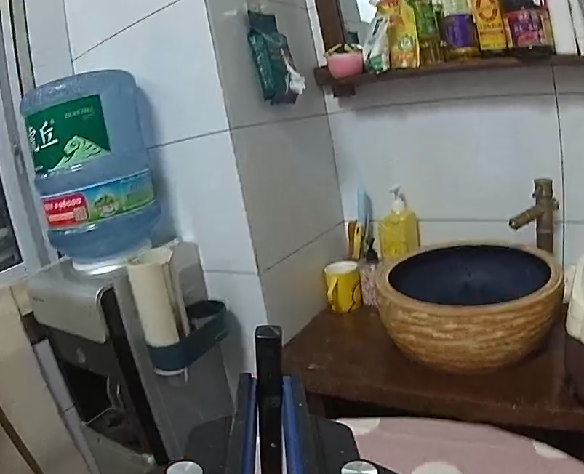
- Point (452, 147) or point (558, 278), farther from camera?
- point (452, 147)
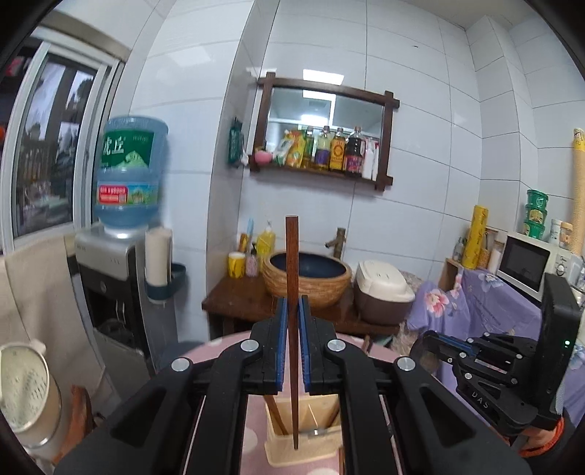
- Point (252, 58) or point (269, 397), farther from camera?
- point (252, 58)
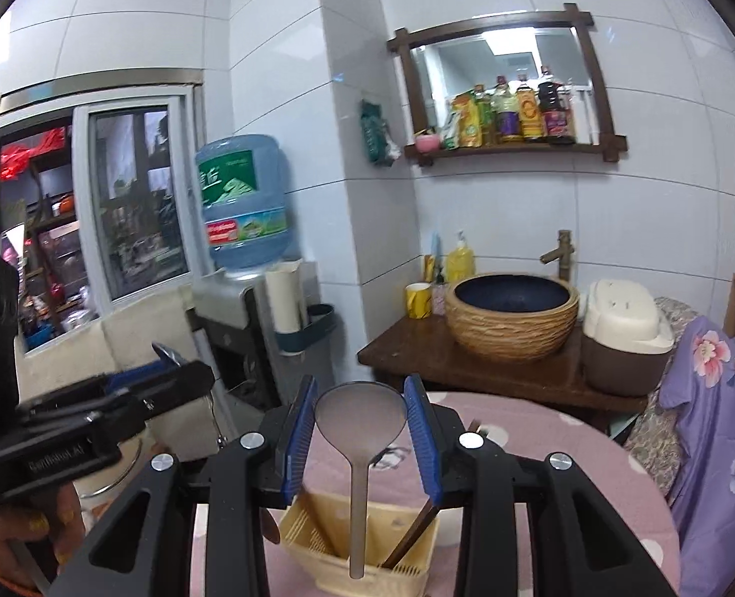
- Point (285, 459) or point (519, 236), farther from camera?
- point (519, 236)
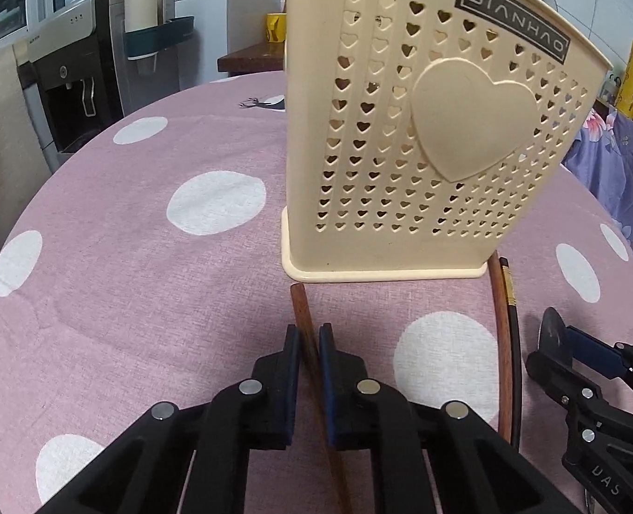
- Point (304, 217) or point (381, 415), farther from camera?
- point (304, 217)
